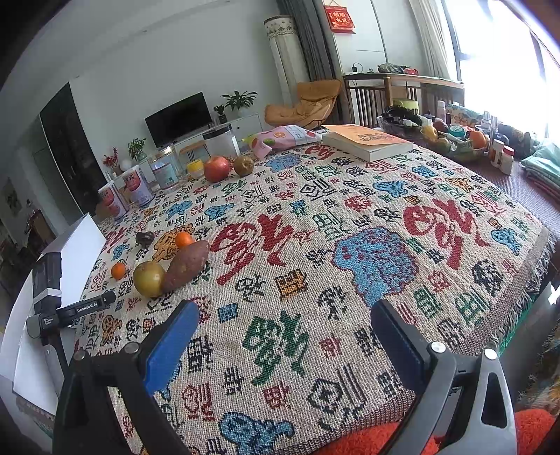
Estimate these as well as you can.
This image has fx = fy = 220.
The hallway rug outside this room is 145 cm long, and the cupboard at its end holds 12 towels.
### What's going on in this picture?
A black two-fingered gripper is held over a large surface covered with a patterned cloth, with fruit and containers on it and a room with furniture and a window behind.

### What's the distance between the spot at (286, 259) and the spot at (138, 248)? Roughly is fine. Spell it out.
thirty-three centimetres

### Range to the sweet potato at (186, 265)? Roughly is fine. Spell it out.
twenty-five centimetres

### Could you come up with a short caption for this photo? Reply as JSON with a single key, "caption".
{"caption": "A gripper reaching over a boldly patterned cloth in a cluttered room"}

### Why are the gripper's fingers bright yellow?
They aren't yellow; the gripper's fingers are black.

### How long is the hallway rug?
The hallway rug is 145 cm long.

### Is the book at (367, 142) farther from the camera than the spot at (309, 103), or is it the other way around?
the spot at (309, 103)

